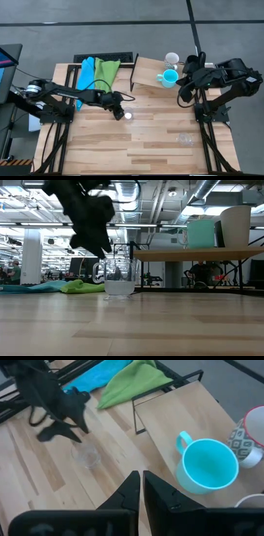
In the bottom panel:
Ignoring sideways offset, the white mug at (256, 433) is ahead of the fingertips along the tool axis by 15 cm.
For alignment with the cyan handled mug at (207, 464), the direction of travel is right.
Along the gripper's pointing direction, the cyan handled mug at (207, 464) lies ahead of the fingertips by 18 cm.
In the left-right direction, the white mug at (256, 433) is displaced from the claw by 20 cm to the right.
